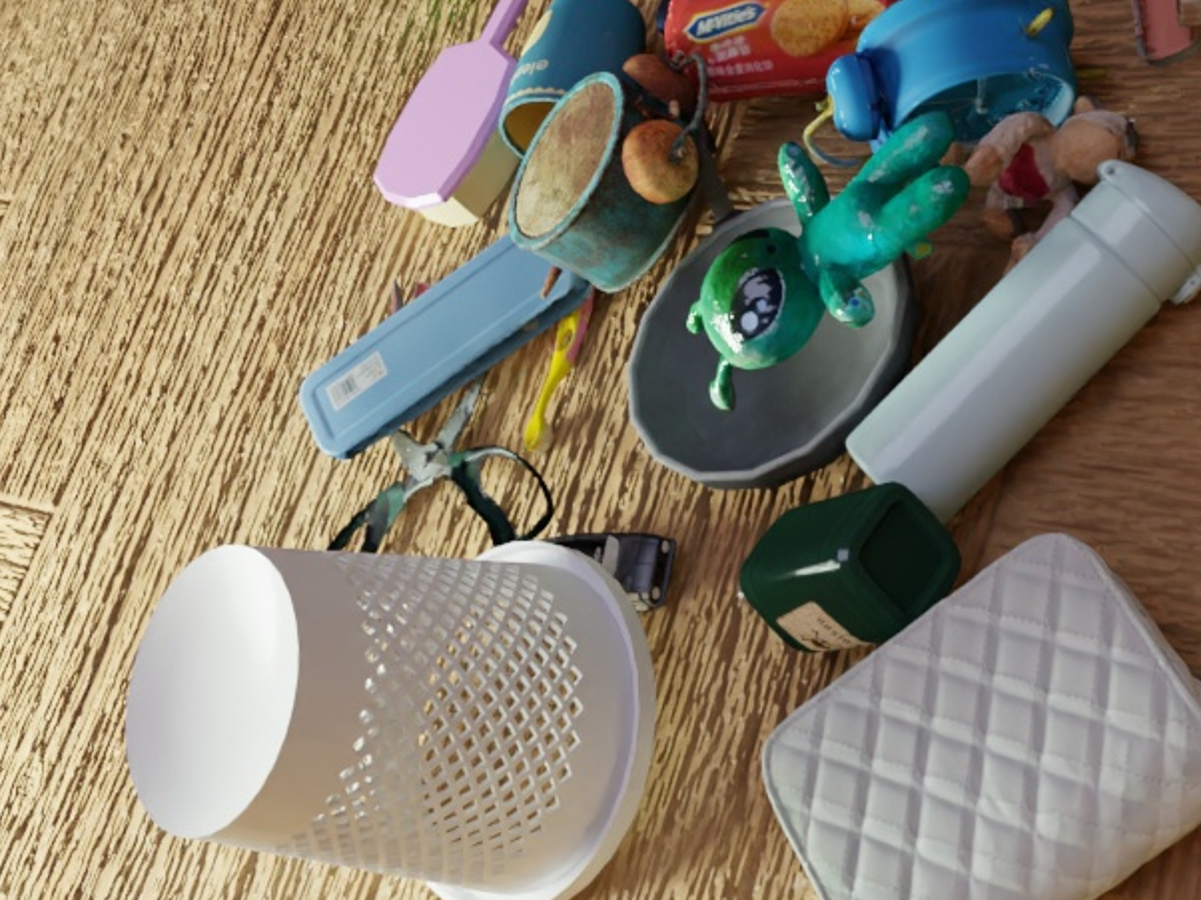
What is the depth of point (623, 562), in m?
0.990
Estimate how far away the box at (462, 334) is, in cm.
114.2
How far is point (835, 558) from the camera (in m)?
0.870
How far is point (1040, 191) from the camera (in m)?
0.913
